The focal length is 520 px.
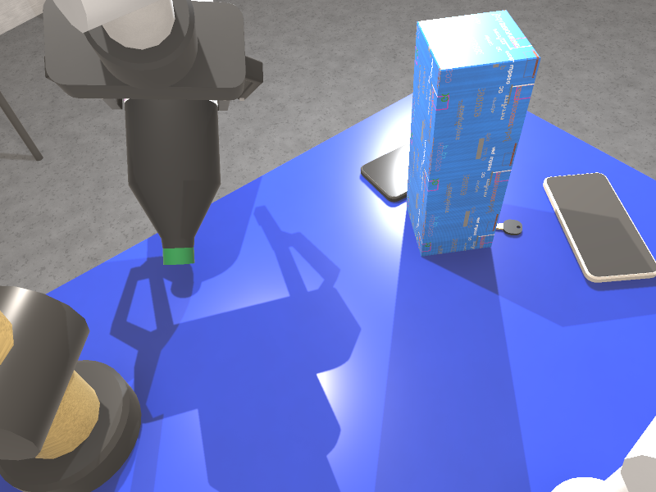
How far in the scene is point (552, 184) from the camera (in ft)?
1.87

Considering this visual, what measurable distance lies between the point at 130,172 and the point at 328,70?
183.1cm

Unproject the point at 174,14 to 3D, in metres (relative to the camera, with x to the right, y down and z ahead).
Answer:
(-0.090, -0.135, 0.301)

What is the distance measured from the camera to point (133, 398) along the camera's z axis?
0.43 m

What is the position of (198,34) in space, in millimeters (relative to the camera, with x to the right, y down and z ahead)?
(-88, -144, 350)

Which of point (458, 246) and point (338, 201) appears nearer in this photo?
point (458, 246)

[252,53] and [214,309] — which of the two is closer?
[214,309]

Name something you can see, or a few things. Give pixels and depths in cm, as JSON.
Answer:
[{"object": "box", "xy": [465, 126], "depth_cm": 40.7}, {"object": "key", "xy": [510, 227], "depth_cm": 54.1}, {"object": "phone", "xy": [599, 229], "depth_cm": 52.4}]

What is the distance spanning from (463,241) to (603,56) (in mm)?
2001

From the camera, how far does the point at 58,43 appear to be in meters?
0.33

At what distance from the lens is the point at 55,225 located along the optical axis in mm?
1707

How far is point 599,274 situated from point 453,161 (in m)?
0.19

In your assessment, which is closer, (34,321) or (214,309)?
(34,321)

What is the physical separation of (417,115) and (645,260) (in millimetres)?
264

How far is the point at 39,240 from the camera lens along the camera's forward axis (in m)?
1.67

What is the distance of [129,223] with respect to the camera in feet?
5.54

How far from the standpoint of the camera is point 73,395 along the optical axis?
374 mm

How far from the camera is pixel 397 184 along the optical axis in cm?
58.7
